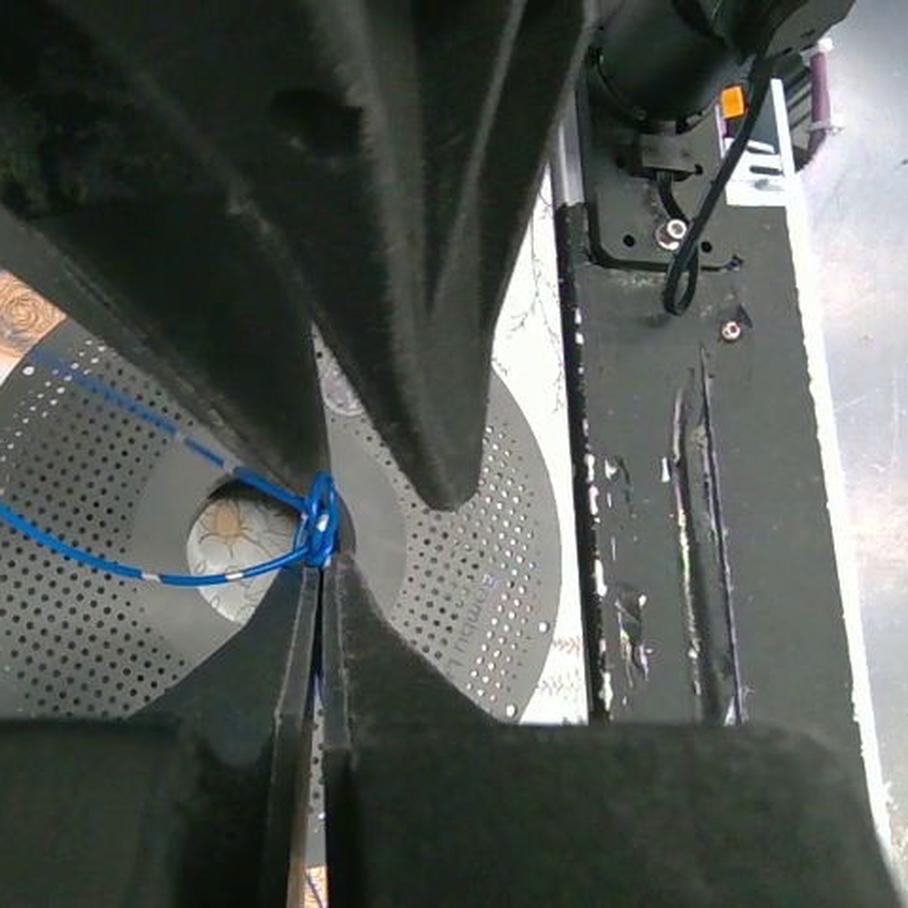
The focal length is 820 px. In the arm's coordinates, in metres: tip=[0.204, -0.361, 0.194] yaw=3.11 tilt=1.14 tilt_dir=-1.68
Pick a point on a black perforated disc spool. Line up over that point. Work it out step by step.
Black perforated disc spool: pixel (78, 638)
Where the gripper would land: (250, 626)
Offset right in the image: about -0.057 m
Offset up in the image: about -0.008 m
Image right, in the arm's axes = (cos(yaw), sin(yaw)) = (cos(3.11), sin(3.11)) = (-1.000, 0.032)
Image up, in the arm's axes = (-sin(yaw), cos(yaw)) = (-0.032, -1.000)
Move = offset right * image right + offset up * image up = -0.057 * (-1.000, 0.032) + (-0.008) * (-0.032, -1.000) = (0.057, 0.006) m
Target = tip + move = (0.204, -0.361) + (0.057, 0.006) = (0.261, -0.355) m
Length of the move = sqrt(0.057^2 + 0.006^2) = 0.057 m
Lined up before moving (within 0.02 m)? 0.057 >= 0.02, so no
